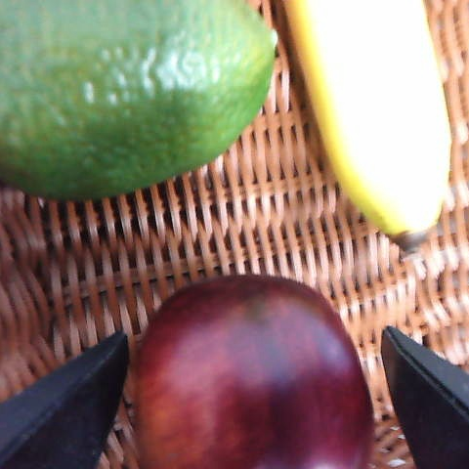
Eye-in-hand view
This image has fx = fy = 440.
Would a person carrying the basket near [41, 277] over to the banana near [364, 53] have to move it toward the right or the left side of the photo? right
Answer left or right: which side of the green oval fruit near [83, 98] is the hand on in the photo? right
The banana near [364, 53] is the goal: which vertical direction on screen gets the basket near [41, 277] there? up
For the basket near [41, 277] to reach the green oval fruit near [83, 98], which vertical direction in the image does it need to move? up
